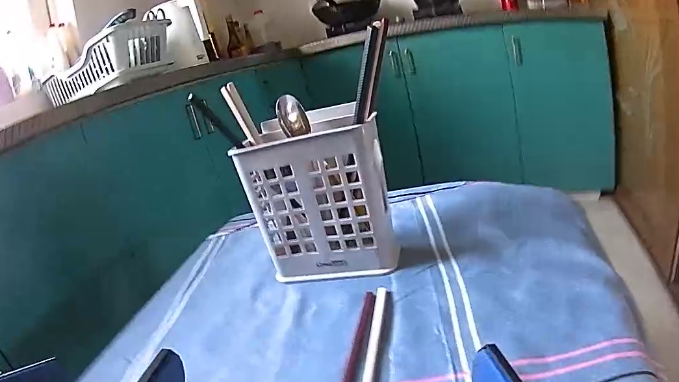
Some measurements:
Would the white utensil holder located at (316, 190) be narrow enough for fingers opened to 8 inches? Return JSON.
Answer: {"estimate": true}
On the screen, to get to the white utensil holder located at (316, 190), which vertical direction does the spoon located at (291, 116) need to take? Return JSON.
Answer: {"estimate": "down"}
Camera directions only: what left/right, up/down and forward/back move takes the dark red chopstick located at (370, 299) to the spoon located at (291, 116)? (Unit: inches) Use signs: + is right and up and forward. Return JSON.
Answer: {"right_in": -3.1, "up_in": 7.1, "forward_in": 0.6}
